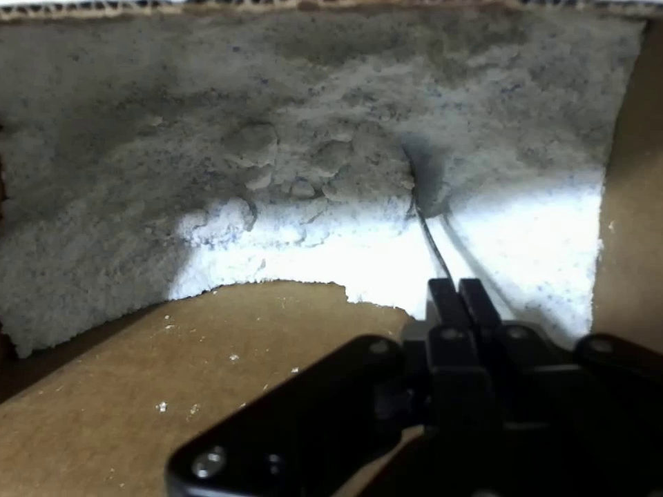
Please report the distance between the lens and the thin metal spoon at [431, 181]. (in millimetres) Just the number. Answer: 273
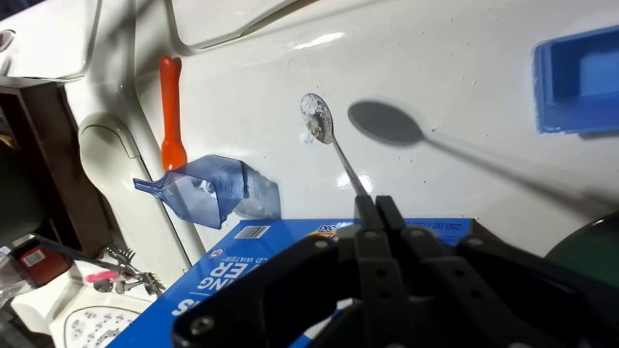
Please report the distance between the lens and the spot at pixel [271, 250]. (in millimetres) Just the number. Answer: 380
